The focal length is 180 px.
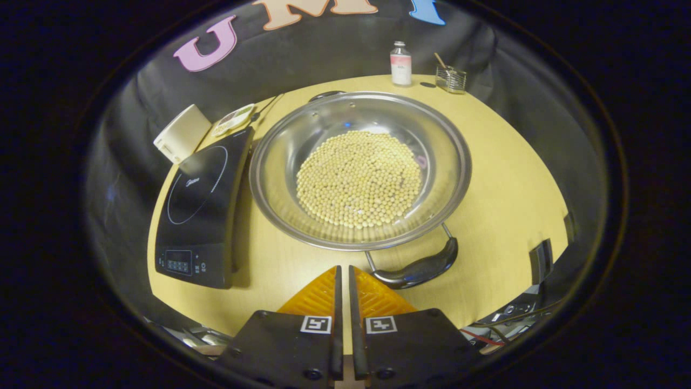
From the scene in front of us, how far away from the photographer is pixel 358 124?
0.978 ft

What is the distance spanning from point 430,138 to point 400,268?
213 millimetres

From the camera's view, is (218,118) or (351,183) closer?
(351,183)

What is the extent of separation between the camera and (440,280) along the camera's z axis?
167 mm

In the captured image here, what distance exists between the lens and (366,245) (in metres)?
0.141

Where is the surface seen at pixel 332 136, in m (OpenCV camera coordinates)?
(-0.025, -0.129, 0.300)

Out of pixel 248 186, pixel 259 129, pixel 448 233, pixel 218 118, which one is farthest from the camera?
pixel 218 118

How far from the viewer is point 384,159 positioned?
0.871 feet

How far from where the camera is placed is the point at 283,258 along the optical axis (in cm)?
21.6

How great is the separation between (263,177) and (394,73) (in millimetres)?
502

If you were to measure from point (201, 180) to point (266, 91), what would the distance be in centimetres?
47.9

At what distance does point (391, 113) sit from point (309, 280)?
32.5 centimetres

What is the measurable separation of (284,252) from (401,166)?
22.3 cm

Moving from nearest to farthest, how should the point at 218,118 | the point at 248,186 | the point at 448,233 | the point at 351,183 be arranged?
the point at 448,233 → the point at 351,183 → the point at 248,186 → the point at 218,118

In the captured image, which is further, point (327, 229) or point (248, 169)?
point (248, 169)

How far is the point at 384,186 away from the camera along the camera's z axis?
242mm

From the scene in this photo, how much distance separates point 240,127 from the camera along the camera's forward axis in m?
0.420

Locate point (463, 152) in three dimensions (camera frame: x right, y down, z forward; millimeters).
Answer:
(142, -64, 168)

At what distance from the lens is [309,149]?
288mm

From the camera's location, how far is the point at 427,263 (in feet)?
0.523

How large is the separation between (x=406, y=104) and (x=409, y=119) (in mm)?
32

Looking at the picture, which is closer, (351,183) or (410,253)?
(410,253)

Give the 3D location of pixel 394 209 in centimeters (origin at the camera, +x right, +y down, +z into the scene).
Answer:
(6.4, 1.6, 22.3)
